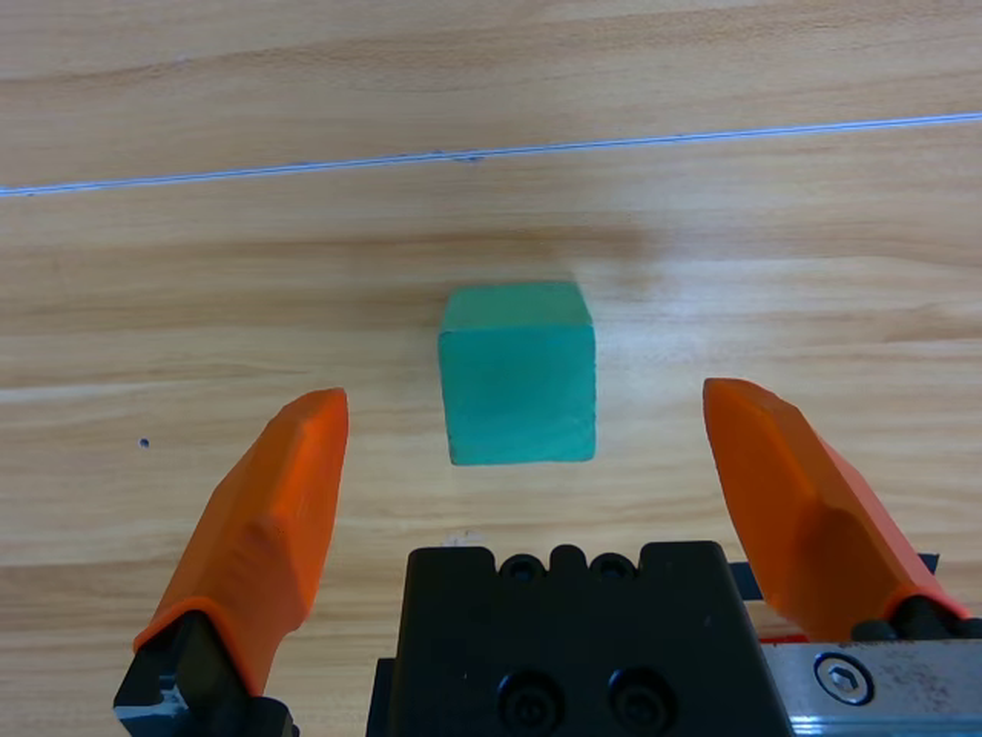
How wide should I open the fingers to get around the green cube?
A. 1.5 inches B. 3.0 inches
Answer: A
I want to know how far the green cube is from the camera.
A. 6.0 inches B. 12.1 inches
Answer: A
